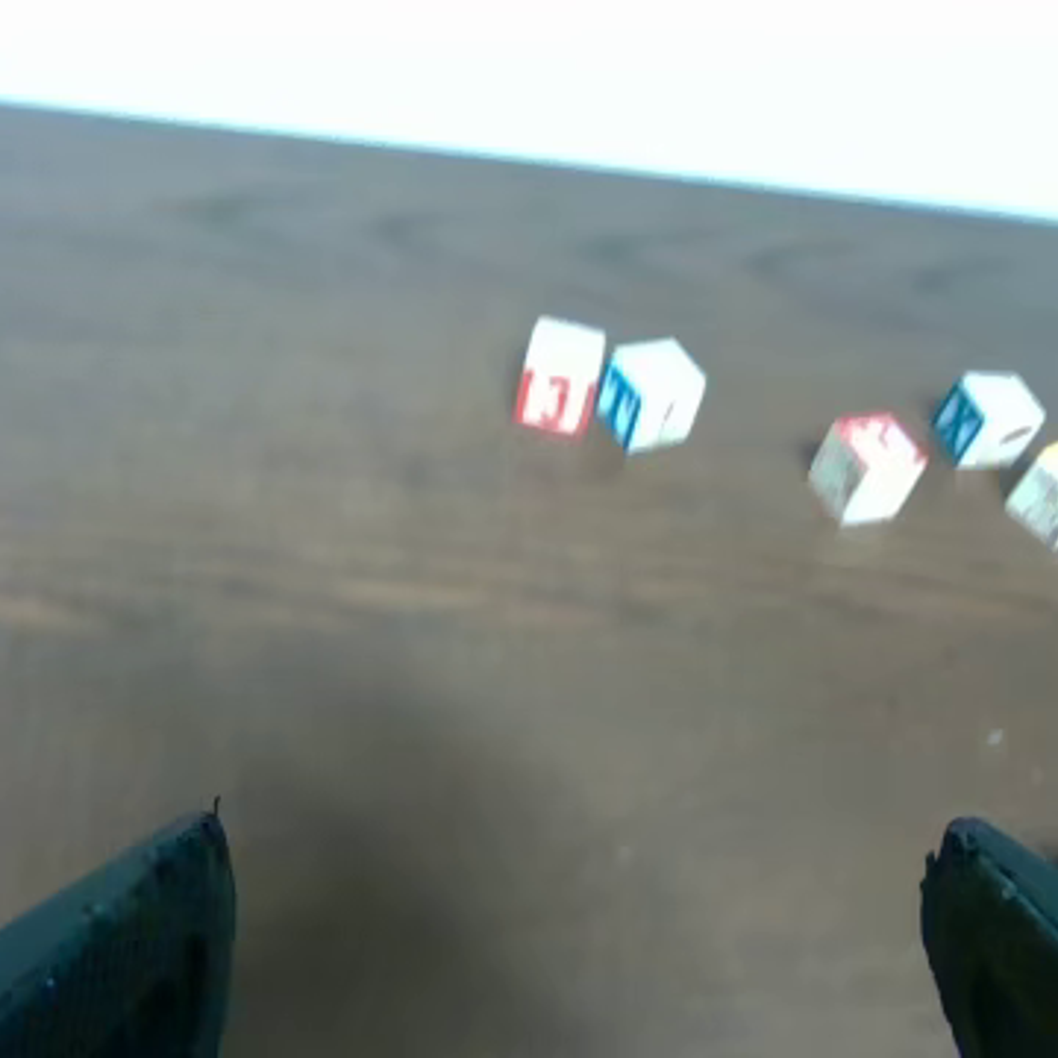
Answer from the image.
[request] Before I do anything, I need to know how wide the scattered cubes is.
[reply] Close to 1.7 in.
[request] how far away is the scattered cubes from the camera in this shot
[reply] Its depth is about 14.7 in.
